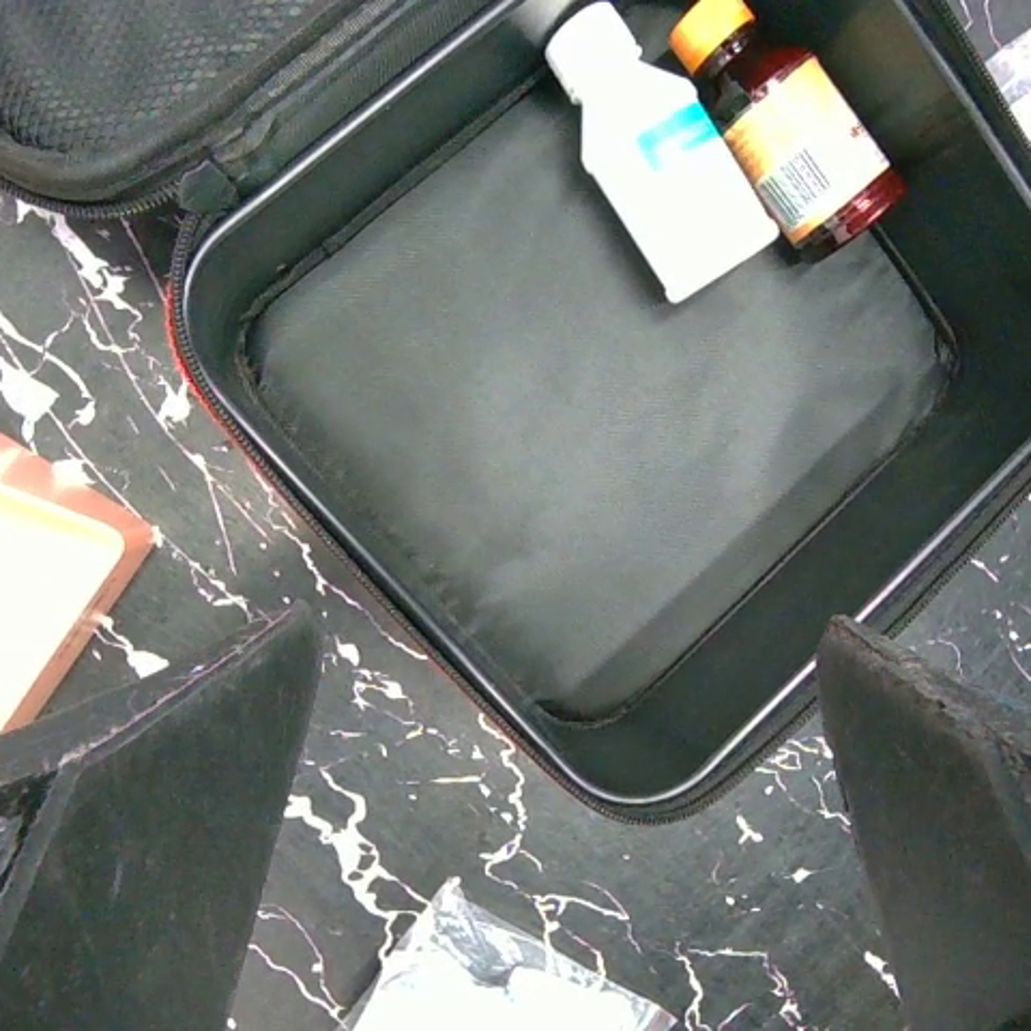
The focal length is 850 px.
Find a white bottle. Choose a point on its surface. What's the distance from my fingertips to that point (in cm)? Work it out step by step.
Where the fingertips would meet: at (561, 628), depth ≈ 14.9 cm
White bottle: at (677, 187), depth ≈ 28.9 cm
Ahead = object depth - fingertip depth = 28.9 - 14.9 = 14.0 cm
Right of the fingertips ≈ 3.8 cm
Down from the fingertips ≈ -13.3 cm
Distance = √(ahead² + right² + down²) = √(14.0² + 3.8² + (-13.3)²) = 19.7 cm
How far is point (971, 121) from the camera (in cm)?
27.7
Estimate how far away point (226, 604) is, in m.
0.309
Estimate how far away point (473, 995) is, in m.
0.326
